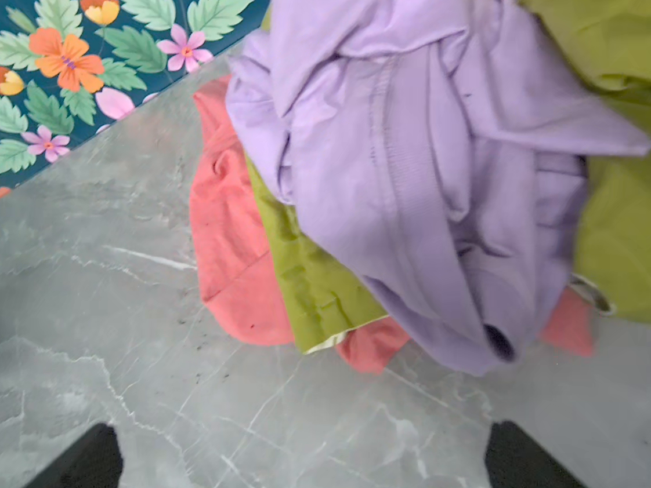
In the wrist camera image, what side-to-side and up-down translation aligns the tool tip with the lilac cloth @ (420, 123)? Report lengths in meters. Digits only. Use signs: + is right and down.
(0.053, -0.047)
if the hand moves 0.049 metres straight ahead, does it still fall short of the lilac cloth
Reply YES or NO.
YES.
